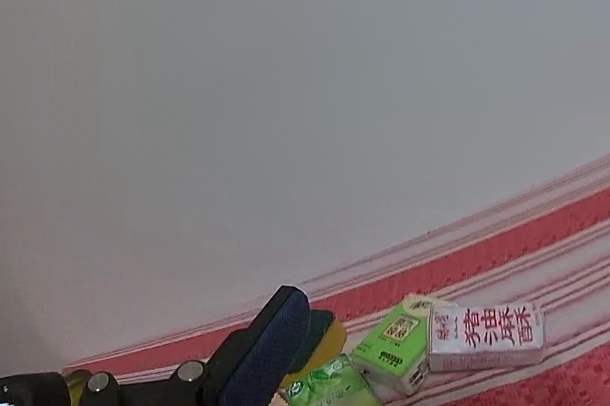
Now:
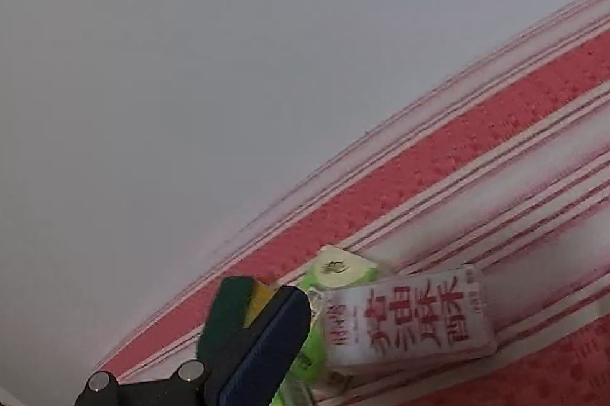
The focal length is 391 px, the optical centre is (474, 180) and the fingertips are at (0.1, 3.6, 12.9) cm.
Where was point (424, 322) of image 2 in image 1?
[504, 329]
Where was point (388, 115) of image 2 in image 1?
[443, 225]
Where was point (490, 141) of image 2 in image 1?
[535, 246]
